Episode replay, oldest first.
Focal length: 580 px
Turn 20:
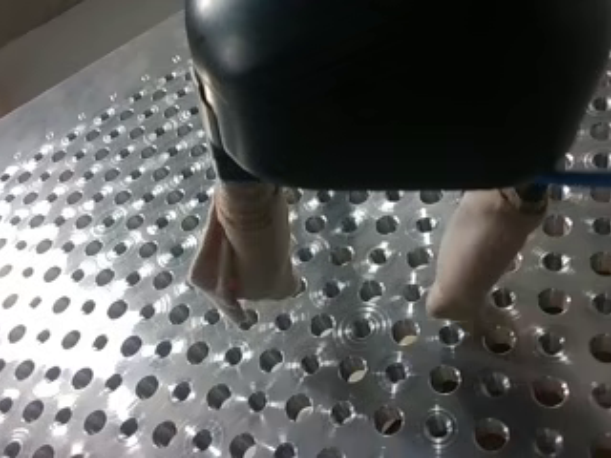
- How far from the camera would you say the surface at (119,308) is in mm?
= 227
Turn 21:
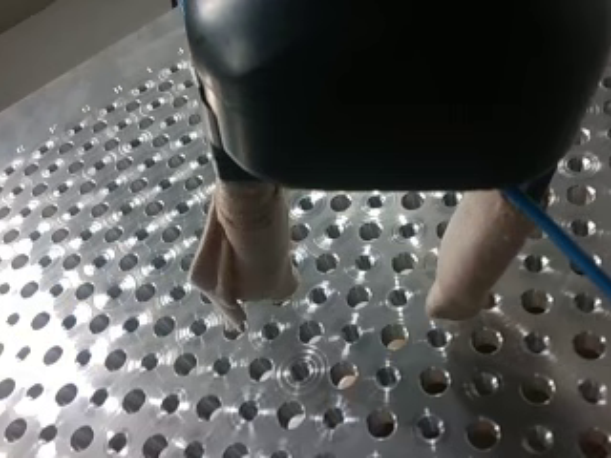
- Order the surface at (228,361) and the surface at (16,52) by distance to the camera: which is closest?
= surface at (228,361)
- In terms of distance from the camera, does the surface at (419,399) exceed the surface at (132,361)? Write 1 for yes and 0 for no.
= 0
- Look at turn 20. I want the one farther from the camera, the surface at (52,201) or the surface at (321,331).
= surface at (52,201)
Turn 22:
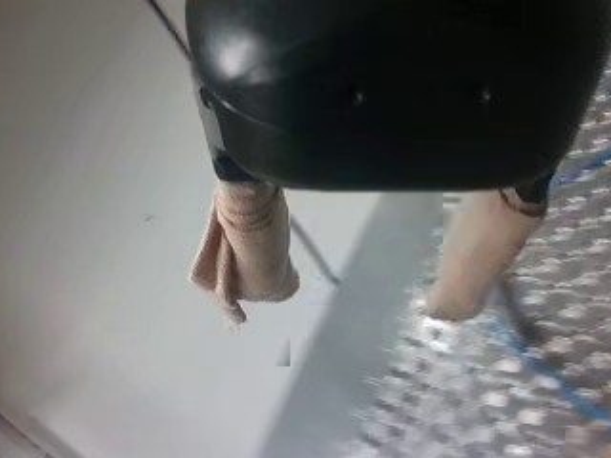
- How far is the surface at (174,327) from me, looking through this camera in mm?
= 1300
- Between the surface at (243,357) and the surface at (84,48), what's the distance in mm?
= 1185
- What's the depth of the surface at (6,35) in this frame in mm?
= 2083
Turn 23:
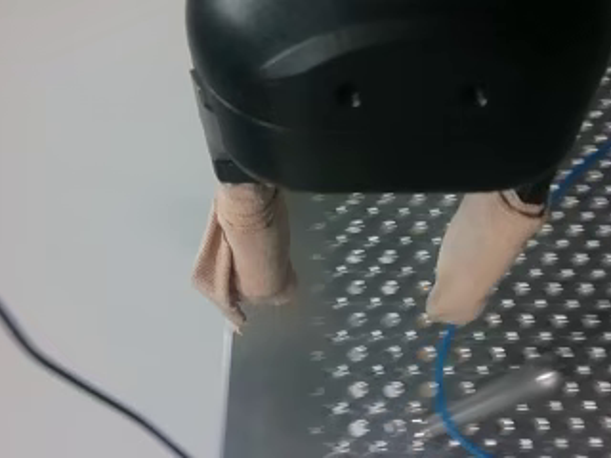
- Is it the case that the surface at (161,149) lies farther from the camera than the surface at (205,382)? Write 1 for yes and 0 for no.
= 1
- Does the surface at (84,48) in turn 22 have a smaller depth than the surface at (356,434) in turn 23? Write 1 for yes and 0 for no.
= 0
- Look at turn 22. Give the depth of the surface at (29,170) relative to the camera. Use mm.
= 1711
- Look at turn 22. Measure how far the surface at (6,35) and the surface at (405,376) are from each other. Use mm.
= 2199
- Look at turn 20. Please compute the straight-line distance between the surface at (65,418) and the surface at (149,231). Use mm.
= 81
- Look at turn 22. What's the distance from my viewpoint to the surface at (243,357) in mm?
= 1213
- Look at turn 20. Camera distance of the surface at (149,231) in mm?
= 250
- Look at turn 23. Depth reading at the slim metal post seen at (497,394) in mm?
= 204
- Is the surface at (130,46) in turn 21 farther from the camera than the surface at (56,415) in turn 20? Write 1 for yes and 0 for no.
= 1
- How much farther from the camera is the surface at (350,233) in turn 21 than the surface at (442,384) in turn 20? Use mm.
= 47
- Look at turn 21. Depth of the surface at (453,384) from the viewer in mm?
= 166
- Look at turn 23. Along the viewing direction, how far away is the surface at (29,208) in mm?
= 364
